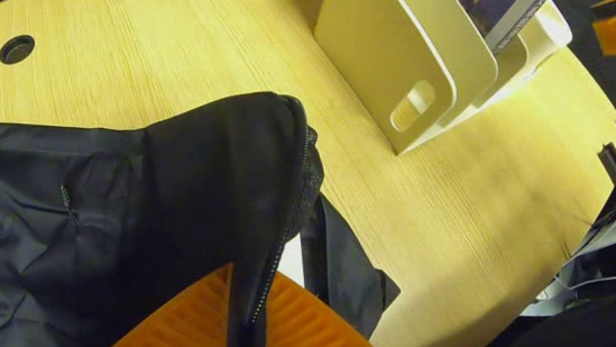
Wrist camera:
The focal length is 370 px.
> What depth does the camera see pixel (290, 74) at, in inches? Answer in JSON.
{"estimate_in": 17.6}
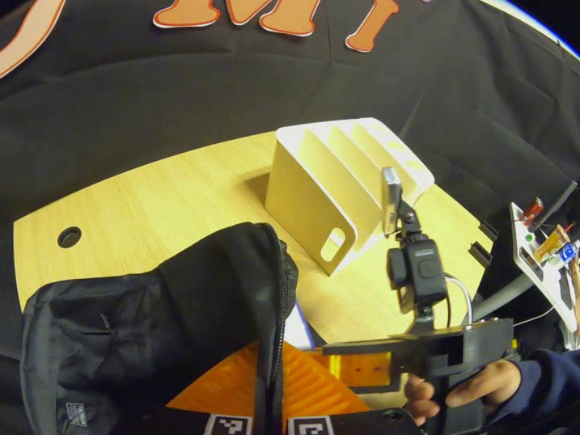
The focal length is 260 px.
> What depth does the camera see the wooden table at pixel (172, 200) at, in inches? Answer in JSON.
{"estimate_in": 20.7}
